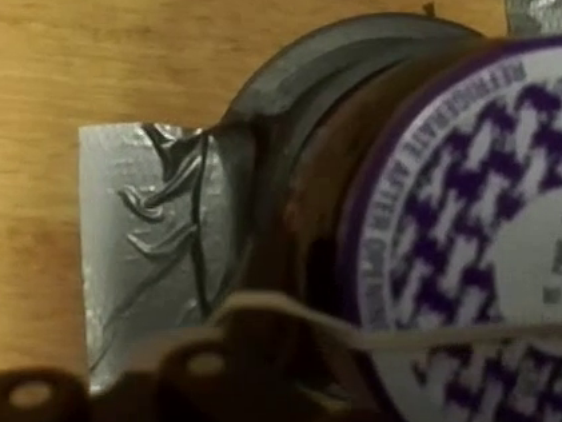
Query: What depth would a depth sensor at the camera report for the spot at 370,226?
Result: 13.3 cm
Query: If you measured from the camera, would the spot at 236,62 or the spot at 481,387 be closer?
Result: the spot at 481,387
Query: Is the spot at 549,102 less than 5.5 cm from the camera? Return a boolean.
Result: false
